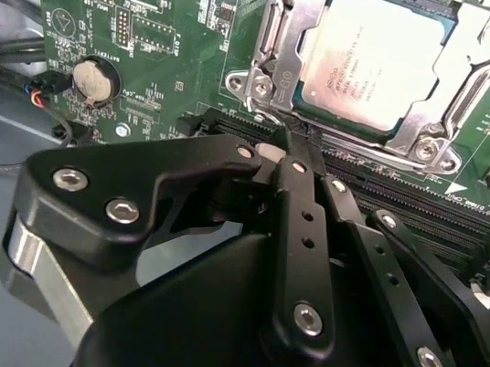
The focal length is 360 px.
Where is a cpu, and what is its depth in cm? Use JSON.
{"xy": [376, 59], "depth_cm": 12.7}
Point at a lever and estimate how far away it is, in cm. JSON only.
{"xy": [269, 39], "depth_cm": 13.5}
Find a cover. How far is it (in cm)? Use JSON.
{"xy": [419, 128], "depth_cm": 13.7}
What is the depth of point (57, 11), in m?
0.16
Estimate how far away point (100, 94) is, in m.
0.17
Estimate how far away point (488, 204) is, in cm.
15.2
